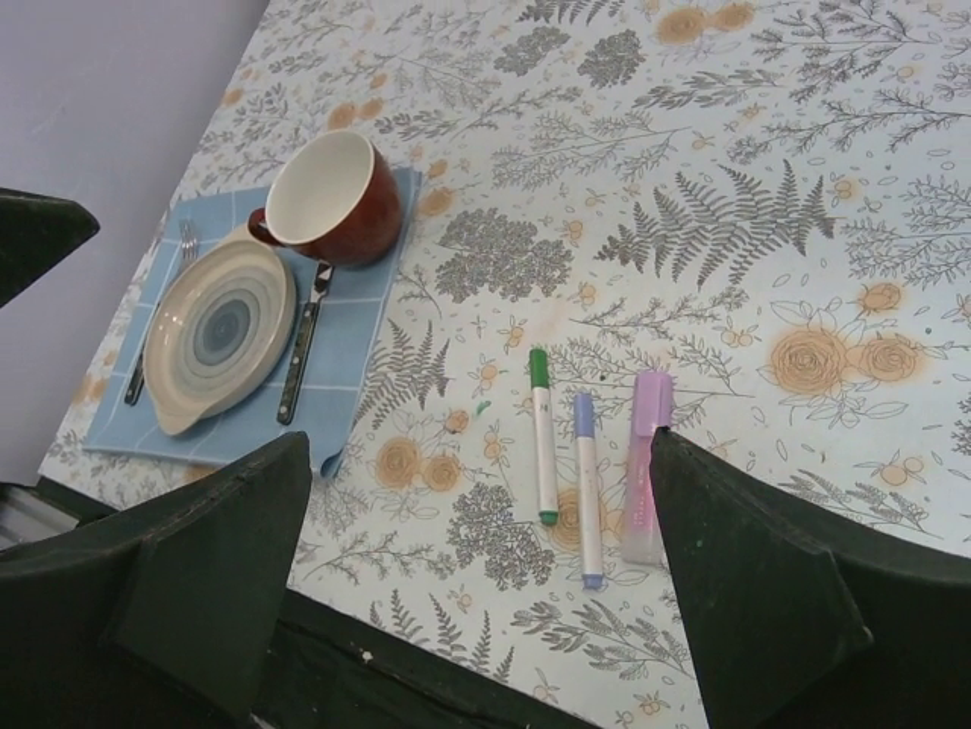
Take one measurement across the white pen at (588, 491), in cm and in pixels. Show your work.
Real size ≈ 12.4 cm
Endpoints: (583, 392), (593, 588)
Apparent size = √((593 - 583)² + (588 - 392)²) = 196 px
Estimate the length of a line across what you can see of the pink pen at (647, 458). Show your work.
Real size ≈ 11.5 cm
Endpoints: (641, 562), (653, 372)
Apparent size = √((653 - 641)² + (562 - 372)²) = 190 px
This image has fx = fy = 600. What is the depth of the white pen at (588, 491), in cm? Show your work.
Distance from the camera = focal length · real size / apparent size = 600 · 12.4 / 196 = 38.0 cm
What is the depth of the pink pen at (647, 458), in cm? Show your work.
Distance from the camera = focal length · real size / apparent size = 600 · 11.5 / 190 = 36.3 cm
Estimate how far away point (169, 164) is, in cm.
77.3
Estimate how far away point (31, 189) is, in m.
0.648
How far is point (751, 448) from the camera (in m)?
0.352
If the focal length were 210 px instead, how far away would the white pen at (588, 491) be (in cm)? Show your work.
Distance from the camera = focal length · real size / apparent size = 210 · 12.4 / 196 = 13.3 cm
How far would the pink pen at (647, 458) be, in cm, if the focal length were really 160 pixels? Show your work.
Distance from the camera = focal length · real size / apparent size = 160 · 11.5 / 190 = 9.7 cm
